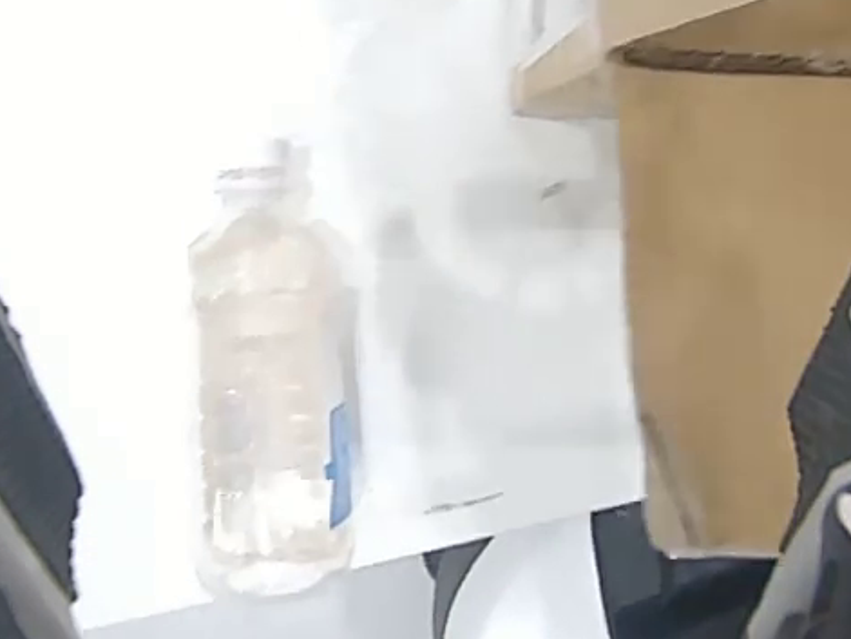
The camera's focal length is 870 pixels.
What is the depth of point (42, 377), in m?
0.380
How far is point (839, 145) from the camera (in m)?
0.212
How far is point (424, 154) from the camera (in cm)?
38.6
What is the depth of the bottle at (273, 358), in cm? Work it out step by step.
Real size ≈ 17.0 cm
Edge pixels: (268, 158), (279, 594)
Size in the image = sqrt((279 - 268)^2 + (594 - 158)^2) = 436 px
Distance from the camera = focal length * real size / size in the image = 870 * 17.0 / 436 = 33.9 cm
